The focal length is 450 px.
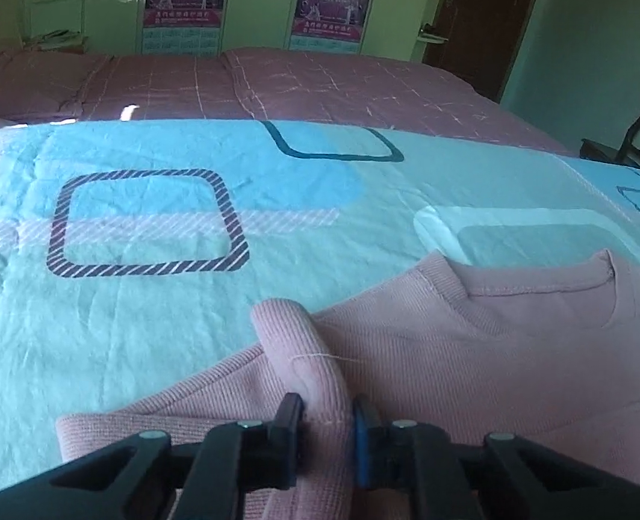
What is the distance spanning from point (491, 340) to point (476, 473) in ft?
0.41

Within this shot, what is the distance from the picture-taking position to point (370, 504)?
12.3cm

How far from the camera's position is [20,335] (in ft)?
0.49

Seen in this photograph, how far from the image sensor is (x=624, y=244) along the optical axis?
337mm

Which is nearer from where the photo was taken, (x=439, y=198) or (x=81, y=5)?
(x=439, y=198)

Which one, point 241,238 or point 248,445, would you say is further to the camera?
point 241,238

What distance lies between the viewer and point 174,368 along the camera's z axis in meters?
0.16

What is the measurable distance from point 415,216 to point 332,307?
11.5cm

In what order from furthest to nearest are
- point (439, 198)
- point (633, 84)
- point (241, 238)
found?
point (633, 84), point (439, 198), point (241, 238)

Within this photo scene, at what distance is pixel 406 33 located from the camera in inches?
88.39

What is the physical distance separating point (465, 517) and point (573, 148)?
323.6 cm

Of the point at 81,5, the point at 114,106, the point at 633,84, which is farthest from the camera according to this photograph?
the point at 633,84

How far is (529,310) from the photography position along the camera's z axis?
22.9 centimetres

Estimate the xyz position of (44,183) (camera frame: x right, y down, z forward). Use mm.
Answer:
(-169, -51, 236)

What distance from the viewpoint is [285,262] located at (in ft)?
0.73

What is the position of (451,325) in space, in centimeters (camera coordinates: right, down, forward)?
(6.2, 3.0, 20.3)

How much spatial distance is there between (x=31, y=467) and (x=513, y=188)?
387 millimetres

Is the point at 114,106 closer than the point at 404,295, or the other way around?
the point at 404,295

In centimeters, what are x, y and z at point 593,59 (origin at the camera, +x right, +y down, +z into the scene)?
(181.6, -139.9, 239.9)

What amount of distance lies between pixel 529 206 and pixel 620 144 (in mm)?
2708

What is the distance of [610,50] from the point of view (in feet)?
7.38

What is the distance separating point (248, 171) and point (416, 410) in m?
0.19

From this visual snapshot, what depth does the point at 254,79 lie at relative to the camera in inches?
47.94
